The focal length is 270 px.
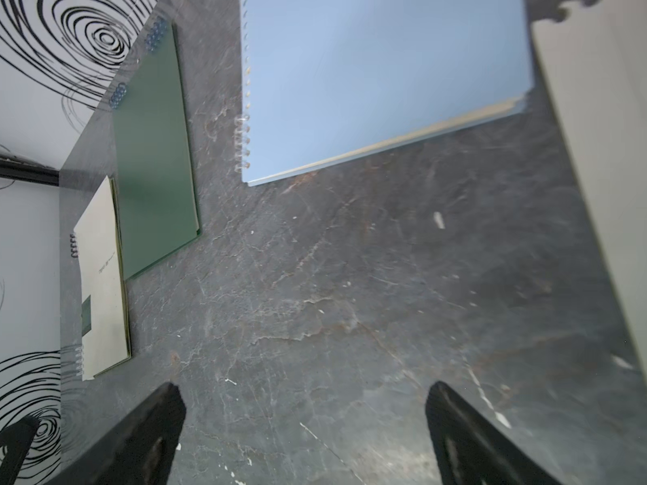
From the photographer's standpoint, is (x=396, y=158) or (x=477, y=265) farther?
(x=396, y=158)

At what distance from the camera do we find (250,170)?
227 millimetres

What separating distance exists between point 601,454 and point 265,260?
7.68 inches

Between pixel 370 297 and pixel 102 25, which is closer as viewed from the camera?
pixel 370 297

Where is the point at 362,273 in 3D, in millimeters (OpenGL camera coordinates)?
(23, -18, -169)

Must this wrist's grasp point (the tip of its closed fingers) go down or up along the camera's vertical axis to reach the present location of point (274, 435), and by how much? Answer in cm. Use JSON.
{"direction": "down", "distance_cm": 8.4}

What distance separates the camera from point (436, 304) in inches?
5.74

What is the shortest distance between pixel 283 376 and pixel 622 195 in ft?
0.66

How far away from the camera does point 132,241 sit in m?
0.35

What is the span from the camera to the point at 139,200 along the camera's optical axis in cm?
34.7

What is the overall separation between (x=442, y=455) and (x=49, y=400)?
831 mm

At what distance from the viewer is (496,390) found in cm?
13.0

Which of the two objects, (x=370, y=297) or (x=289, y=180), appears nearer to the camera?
(x=370, y=297)

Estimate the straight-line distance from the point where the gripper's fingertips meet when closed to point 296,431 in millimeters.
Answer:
121

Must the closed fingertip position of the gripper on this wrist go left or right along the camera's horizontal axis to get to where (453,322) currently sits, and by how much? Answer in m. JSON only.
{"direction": "right", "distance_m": 0.071}

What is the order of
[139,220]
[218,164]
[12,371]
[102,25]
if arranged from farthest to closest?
[12,371] → [102,25] → [139,220] → [218,164]

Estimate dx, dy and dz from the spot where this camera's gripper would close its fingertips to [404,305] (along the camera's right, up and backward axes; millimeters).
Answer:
(51, 18, -60)

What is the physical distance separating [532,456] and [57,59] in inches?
28.53

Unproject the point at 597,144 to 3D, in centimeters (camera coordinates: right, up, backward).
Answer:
(10.9, 3.7, -11.7)

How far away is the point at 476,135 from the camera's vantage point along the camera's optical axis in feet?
0.46

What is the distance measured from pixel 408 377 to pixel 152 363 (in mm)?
304

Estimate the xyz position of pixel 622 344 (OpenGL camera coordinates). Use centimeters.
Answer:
(11.2, -3.6, -11.0)

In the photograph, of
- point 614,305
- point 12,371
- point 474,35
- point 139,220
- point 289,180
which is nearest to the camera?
point 614,305

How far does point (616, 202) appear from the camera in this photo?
0.371 feet

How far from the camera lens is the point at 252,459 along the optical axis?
211 mm

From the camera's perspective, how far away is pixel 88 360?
0.41m

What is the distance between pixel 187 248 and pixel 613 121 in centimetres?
31.2
